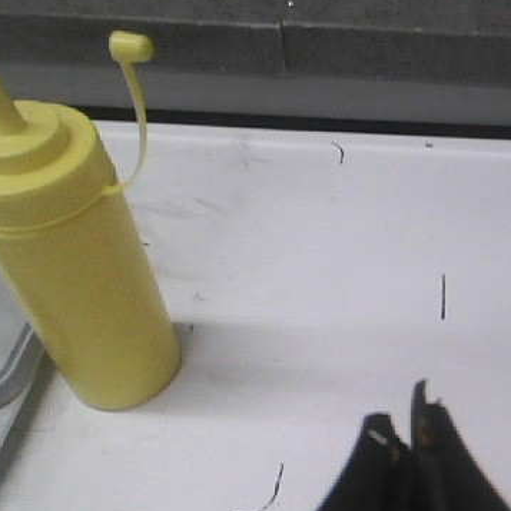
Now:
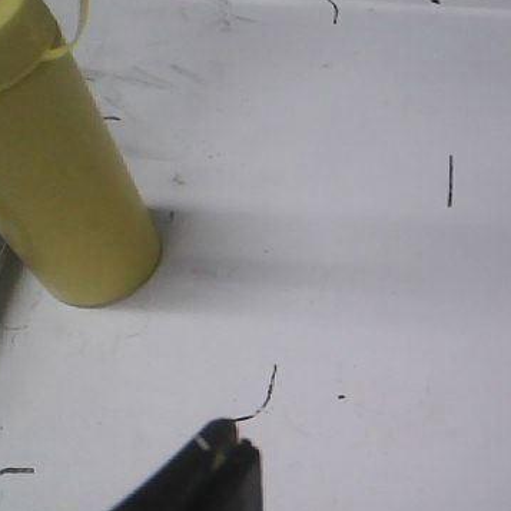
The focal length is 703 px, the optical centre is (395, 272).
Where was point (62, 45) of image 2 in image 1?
[117, 183]
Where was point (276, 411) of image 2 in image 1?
[282, 507]
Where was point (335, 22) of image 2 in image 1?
[341, 162]
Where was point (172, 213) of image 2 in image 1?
[192, 327]
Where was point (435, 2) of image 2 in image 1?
[429, 146]
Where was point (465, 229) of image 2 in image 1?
[456, 341]
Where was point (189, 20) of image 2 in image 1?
[213, 161]
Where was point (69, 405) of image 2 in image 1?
[90, 502]
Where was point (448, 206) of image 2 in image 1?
[441, 319]
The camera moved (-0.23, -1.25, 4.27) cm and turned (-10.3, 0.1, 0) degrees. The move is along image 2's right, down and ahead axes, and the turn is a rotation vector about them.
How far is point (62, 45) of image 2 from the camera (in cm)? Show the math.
Match in image 1: (117, 183)
Lens distortion: small
Without the rotation = (117, 183) rotated by (10.3, -0.1, 0) degrees = (104, 50)
Parallax in x = 104 - 62 = 42 px
Pixels from centre = 104 - 395 = -291 px
Depth = (focal length · move right - pixels from centre · move ahead) / parallax = (703 · (-0.23) - (-291) · 4.27) / 42 = (-161.69 - (-1242.57)) / 42 = 1080.88 / 42 = 25.7 cm
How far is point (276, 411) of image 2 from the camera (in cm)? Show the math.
Match in image 1: (282, 507)
Lens distortion: small
Without the rotation = (282, 507) rotated by (10.3, -0.1, 0) degrees = (285, 373)
Parallax in y = 373 - 411 = -38 px
Pixels from centre = 373 - 272 = 101 px
Depth = (focal length · move down - pixels from centre · move ahead) / parallax = (703 · (-1.25) - 101 · 4.27) / (-38) = (-878.75 - 431.27) / (-38) = -1310.02 / (-38) = 34.5 cm
